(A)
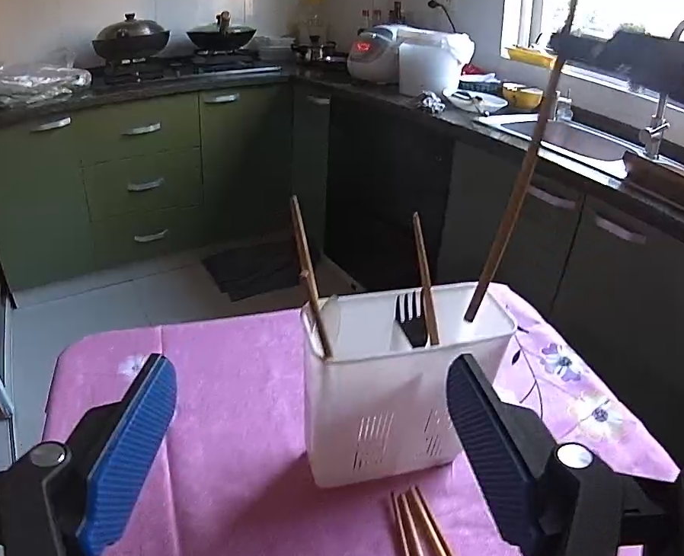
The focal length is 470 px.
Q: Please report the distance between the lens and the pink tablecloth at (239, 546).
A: 314 millimeters
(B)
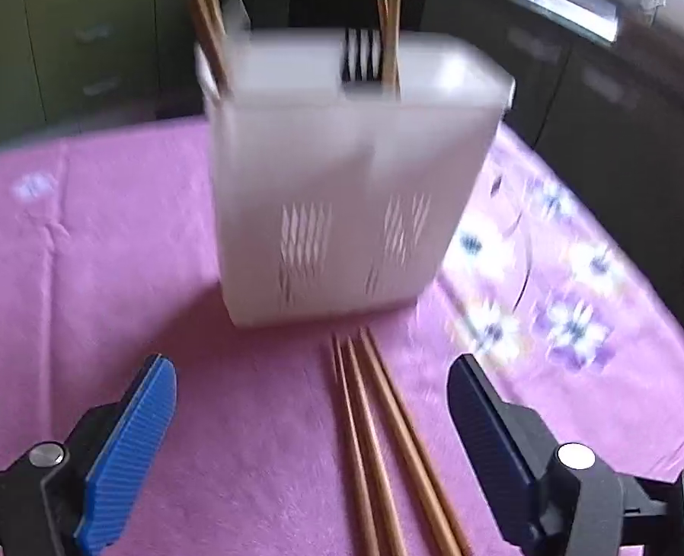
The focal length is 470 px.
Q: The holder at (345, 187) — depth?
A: 217 millimeters
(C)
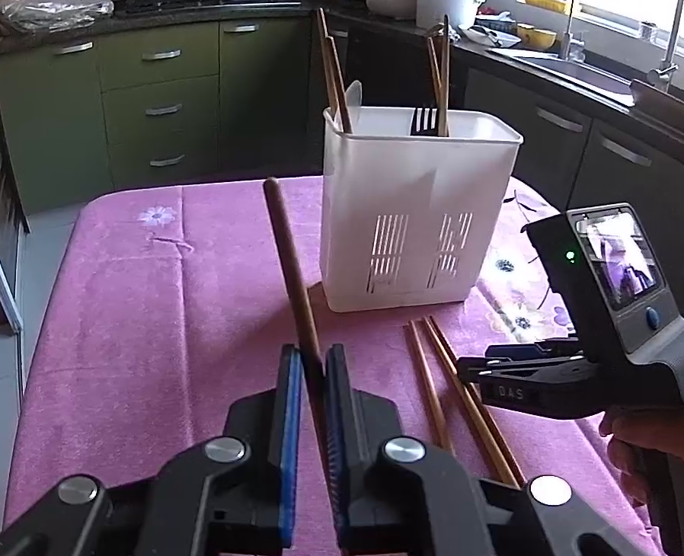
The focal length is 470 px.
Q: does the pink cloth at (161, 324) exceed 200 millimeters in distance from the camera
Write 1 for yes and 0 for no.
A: 1
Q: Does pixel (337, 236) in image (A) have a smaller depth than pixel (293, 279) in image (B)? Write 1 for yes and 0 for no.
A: 0
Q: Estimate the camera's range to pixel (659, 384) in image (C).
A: 177 millimeters
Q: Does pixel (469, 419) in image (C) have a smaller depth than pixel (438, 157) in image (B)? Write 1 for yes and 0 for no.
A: 0
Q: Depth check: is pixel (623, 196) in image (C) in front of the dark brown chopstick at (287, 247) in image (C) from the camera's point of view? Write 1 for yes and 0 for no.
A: 0
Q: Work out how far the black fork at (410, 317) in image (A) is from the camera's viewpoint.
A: 349 millimeters
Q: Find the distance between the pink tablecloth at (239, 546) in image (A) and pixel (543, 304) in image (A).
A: 957 millimeters
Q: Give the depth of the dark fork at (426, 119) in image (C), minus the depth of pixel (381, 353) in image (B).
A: 66 millimeters
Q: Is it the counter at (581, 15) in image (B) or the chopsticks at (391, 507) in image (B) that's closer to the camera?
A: the chopsticks
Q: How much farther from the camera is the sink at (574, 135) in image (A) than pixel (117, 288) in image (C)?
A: 836 millimeters
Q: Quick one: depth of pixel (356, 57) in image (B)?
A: 224 millimeters
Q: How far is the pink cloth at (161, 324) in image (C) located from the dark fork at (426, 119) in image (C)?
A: 269 millimeters
